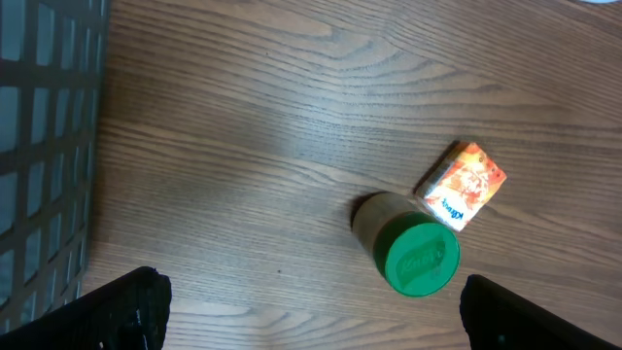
The physical width of the jar at column 411, row 246 comes out to 5.9 cm.
The true length of the jar at column 411, row 246, not its pixel size, is 9.8 cm.
